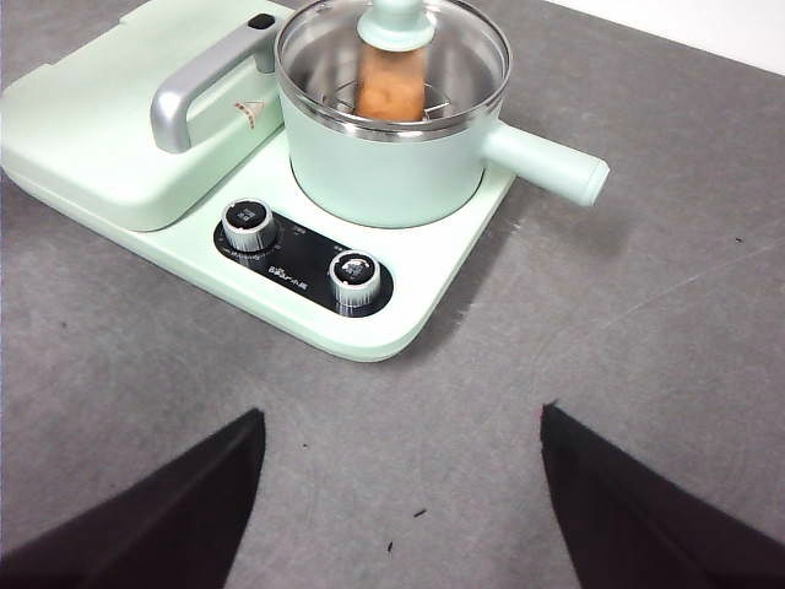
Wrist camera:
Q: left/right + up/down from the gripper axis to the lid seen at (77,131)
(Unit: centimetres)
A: It needs 22.7 centimetres left and 3.6 centimetres up.
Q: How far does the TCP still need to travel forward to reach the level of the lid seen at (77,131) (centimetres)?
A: About 29.8 centimetres.
